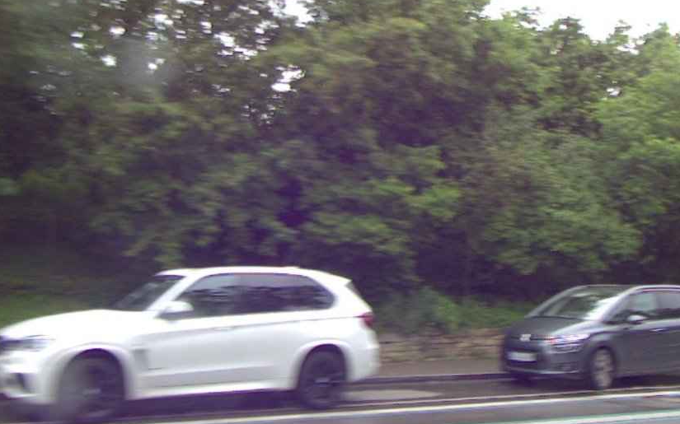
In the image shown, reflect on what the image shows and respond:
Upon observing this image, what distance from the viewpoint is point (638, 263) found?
22.0 m

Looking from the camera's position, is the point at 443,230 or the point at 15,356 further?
the point at 443,230

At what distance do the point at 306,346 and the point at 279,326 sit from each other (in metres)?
0.43

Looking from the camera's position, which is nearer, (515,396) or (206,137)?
(515,396)

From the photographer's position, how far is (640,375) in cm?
1420

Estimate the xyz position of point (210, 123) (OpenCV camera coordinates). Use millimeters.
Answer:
(-2397, -1553, 14984)

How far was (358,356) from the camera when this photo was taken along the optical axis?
10557mm

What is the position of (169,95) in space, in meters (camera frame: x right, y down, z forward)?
(-3.24, -2.10, 15.36)

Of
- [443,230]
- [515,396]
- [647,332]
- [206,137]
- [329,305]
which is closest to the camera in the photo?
[329,305]

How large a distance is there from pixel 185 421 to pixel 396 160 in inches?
339

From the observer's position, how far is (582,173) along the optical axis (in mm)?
18295

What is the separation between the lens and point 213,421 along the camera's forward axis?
9263mm

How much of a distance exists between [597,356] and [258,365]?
6.00 m

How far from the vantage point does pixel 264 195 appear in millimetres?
15532

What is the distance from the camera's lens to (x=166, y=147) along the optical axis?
14.9m

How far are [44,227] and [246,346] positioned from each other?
9.45m

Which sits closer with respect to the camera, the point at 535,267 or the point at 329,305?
the point at 329,305

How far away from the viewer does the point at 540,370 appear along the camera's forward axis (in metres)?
12.8

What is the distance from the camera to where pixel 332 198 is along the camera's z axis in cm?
1581

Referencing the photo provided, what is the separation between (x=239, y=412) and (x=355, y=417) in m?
1.54

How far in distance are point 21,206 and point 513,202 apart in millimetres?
10420

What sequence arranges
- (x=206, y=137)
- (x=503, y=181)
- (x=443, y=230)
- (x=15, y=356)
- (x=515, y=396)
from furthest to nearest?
(x=443, y=230) → (x=503, y=181) → (x=206, y=137) → (x=515, y=396) → (x=15, y=356)

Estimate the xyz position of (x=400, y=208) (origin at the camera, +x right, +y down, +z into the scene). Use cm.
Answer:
(124, -5, 1693)
